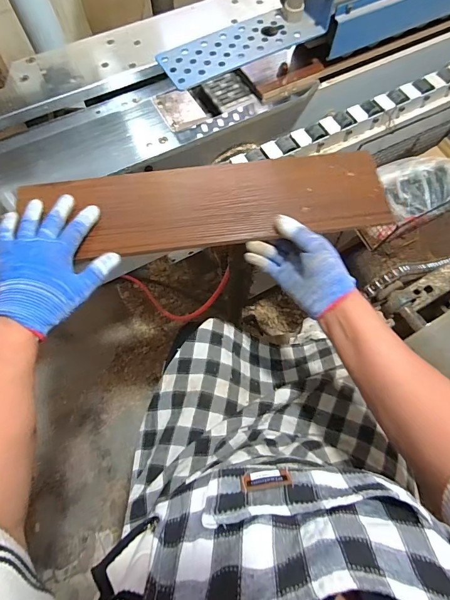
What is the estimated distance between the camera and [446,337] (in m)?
0.629

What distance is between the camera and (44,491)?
3.795ft

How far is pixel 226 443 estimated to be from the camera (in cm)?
53.0

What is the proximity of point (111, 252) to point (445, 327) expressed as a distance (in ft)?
1.880

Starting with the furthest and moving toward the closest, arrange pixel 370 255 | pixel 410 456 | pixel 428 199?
1. pixel 370 255
2. pixel 428 199
3. pixel 410 456

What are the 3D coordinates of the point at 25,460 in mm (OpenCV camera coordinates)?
(-196, 158, 353)

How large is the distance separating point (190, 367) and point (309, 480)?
30.5 cm

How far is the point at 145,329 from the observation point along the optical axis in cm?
136.5

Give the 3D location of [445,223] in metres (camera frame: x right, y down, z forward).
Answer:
(0.995, -0.347, 1.628)

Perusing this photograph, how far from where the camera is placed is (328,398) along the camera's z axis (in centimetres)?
59.8

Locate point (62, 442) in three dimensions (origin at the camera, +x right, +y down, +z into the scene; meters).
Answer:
(-0.563, 0.495, 1.252)

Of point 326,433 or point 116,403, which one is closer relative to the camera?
point 326,433

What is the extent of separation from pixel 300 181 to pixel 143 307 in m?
1.034

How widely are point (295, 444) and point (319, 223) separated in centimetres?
34.3

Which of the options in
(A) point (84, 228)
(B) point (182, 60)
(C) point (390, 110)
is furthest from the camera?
(C) point (390, 110)

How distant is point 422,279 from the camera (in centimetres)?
78.1

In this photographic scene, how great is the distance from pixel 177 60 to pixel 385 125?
0.326m

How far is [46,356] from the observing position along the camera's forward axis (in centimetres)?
128.8

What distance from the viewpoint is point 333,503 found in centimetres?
27.6

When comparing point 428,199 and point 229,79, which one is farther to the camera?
point 428,199

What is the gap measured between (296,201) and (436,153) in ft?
1.401

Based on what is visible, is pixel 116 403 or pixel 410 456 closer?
pixel 410 456

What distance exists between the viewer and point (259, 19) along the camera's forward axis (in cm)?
51.3
